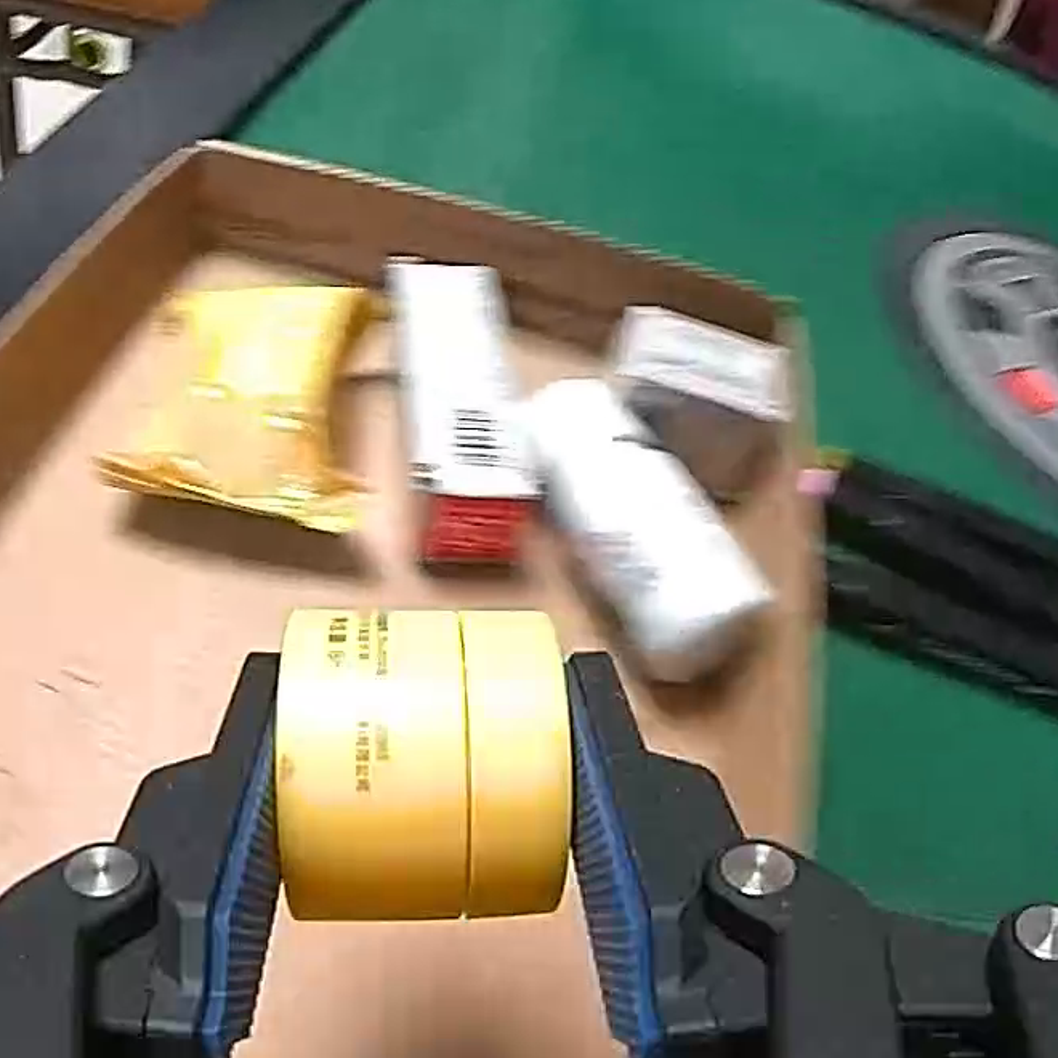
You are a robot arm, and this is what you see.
Listing the white bottle at pixel (x=650, y=533) and the yellow tape roll at pixel (x=424, y=763) by position from left to right, someone accidentally reversed the order. Which ended up first, the white bottle at pixel (x=650, y=533) or the yellow tape roll at pixel (x=424, y=763)? The white bottle.
Were both items moved onto the same ray from the camera without changing their distances, which would be the occluder, the yellow tape roll at pixel (x=424, y=763) or the yellow packet at pixel (x=258, y=403)? The yellow tape roll.
Suppose the yellow packet at pixel (x=258, y=403) gets flicked horizontally so it leaves the picture as soon as possible. Does it go left or right? Left.
Putting the yellow packet at pixel (x=258, y=403) into the spot the white bottle at pixel (x=650, y=533) currently occupies means moving it which way in the image, left or right? Right.
